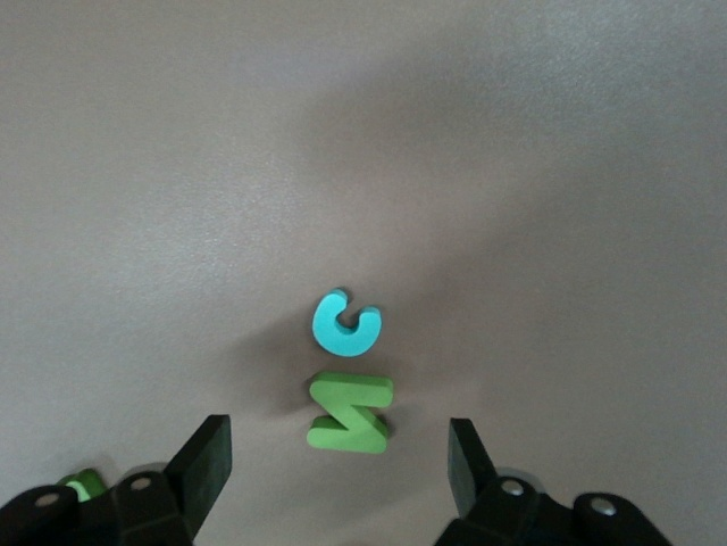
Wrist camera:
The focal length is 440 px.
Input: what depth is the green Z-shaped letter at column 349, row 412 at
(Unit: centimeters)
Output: roughly 17.3 centimetres
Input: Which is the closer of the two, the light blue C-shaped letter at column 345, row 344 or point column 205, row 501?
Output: point column 205, row 501
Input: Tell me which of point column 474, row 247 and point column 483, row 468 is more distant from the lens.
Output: point column 474, row 247
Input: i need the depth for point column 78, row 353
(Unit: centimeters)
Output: roughly 18.0 centimetres
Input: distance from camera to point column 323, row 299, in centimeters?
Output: roughly 16.3 centimetres
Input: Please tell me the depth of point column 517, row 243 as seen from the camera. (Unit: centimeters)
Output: roughly 16.6 centimetres
